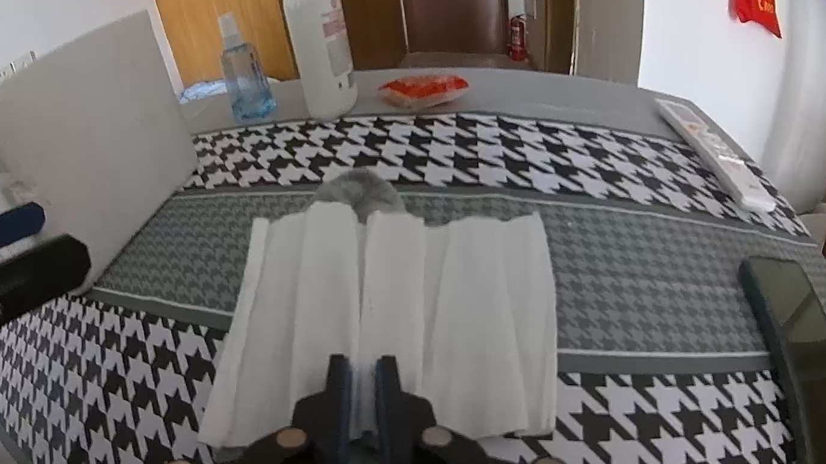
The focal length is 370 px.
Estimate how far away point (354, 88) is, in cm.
34.3
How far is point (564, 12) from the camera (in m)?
1.757
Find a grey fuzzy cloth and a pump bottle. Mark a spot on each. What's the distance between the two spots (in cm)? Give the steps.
Grey fuzzy cloth: pixel (361, 189), depth ≈ 20.2 cm
Pump bottle: pixel (318, 41), depth ≈ 27.7 cm
Difference across the image ≈ 16.0 cm
Depth difference = 27.7 - 20.2 = 7.5 cm
Straight-line distance = √(difference across the image² + depth difference²) = √(16.0² + 7.5²) = 17.7 cm
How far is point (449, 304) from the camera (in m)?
0.154
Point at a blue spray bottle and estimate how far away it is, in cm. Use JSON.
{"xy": [243, 78], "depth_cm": 34.9}
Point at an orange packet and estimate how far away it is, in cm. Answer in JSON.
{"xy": [421, 89], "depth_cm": 30.5}
